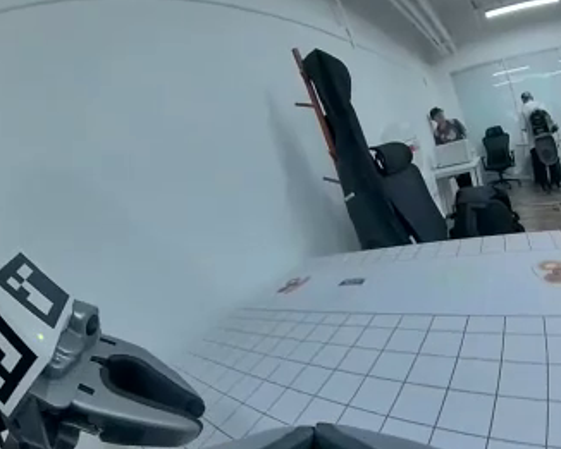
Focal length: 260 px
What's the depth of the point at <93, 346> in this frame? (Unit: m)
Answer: roughly 0.183 meters
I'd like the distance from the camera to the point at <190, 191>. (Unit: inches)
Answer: roughly 38.6 inches
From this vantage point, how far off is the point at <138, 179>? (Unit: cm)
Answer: roughly 86.7 centimeters
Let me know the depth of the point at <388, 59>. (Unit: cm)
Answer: roughly 273.8 centimeters
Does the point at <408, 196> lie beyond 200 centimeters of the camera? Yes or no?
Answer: no
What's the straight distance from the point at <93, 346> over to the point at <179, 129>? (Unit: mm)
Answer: roughly 967 millimeters
